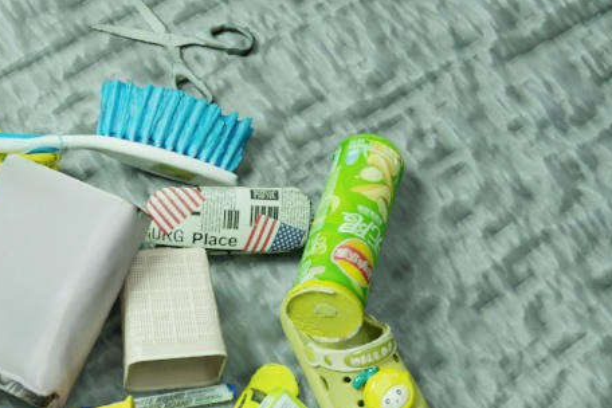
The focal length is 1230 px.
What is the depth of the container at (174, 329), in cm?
113.2
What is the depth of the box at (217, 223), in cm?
117.3
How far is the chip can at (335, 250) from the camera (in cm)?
115.2
